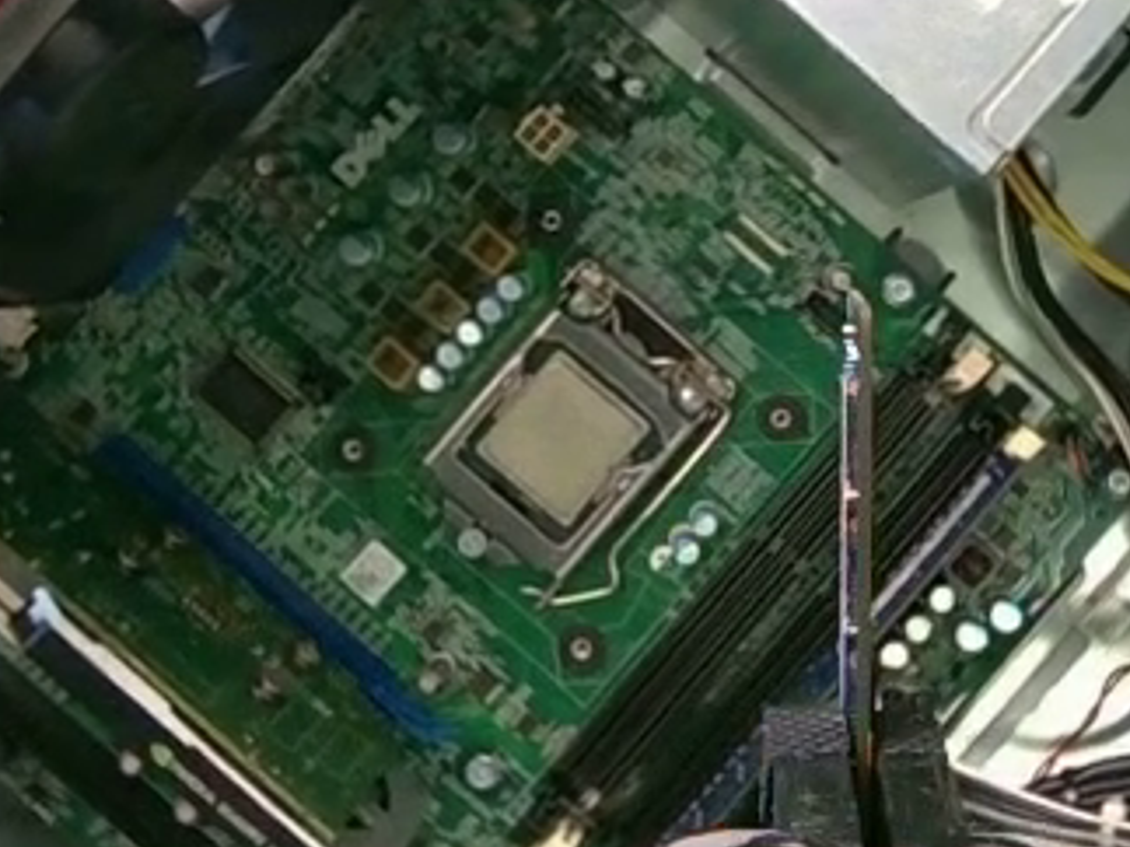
Width across the square processor socket near column 596, row 418, please. 6.7 cm.
Tell me how far it is between the square processor socket near column 596, row 418 and the blue strip near column 124, row 460. 11.3 cm.
What depth would a depth sensor at the camera report for the square processor socket near column 596, row 418? 33.8 cm.
